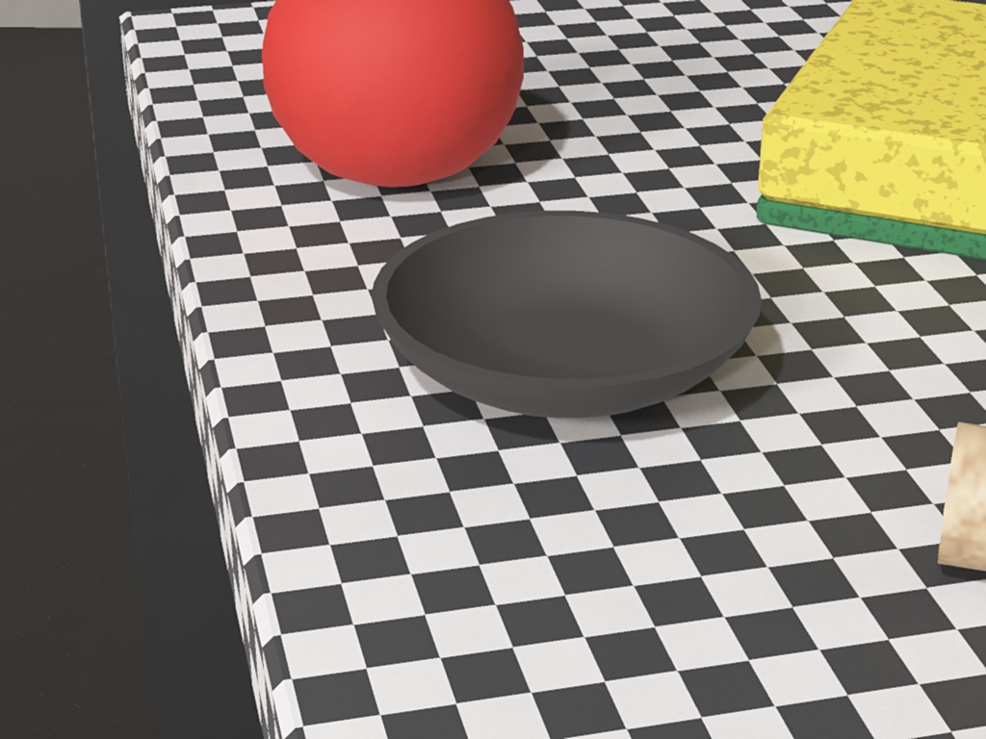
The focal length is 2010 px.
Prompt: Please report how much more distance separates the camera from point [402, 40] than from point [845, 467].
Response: roughly 77 mm

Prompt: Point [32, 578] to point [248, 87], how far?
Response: roughly 1462 mm

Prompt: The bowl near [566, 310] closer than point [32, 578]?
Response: yes

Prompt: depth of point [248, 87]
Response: roughly 556 mm

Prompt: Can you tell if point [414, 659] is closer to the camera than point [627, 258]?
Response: yes

